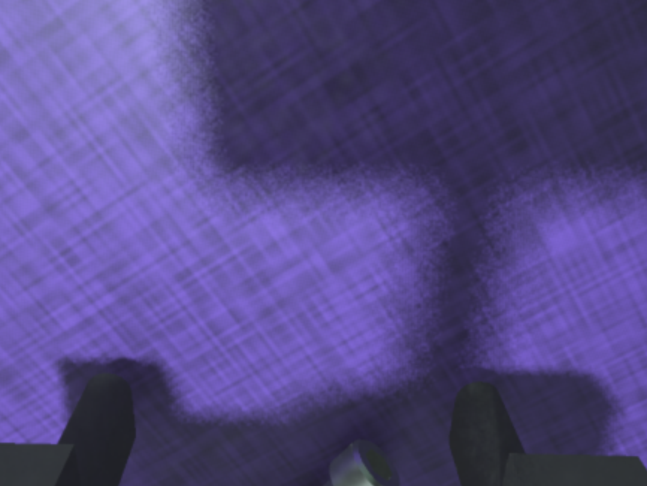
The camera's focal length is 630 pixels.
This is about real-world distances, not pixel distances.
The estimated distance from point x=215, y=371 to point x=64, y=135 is 5.0 centimetres.
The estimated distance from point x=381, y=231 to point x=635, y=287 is 4.7 centimetres.
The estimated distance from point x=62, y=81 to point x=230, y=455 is 7.7 centimetres.
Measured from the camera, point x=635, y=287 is 11.3 centimetres away.
